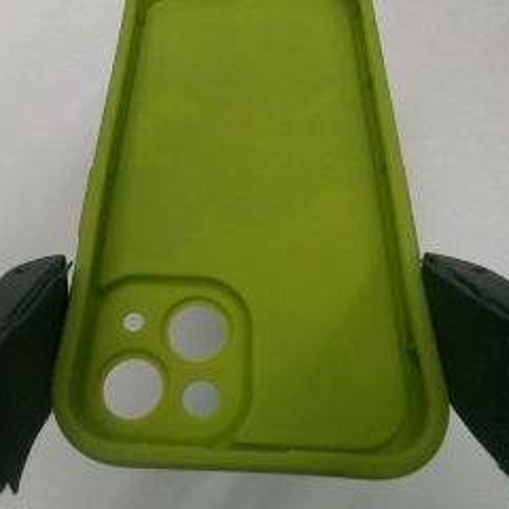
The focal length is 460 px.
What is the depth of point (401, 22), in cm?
27.0
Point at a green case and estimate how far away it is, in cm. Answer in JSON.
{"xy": [247, 227], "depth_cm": 9.9}
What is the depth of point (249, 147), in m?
0.11
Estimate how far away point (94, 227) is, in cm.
9.5
